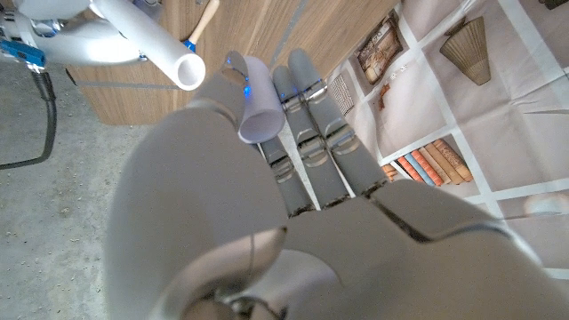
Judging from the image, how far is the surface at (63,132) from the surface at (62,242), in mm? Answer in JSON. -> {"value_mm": 306}
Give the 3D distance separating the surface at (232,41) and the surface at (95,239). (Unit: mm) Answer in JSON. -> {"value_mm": 649}
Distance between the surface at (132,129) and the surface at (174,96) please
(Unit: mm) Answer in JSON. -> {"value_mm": 220}
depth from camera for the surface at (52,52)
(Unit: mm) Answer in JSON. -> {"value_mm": 212}
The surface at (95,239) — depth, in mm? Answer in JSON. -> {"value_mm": 581}
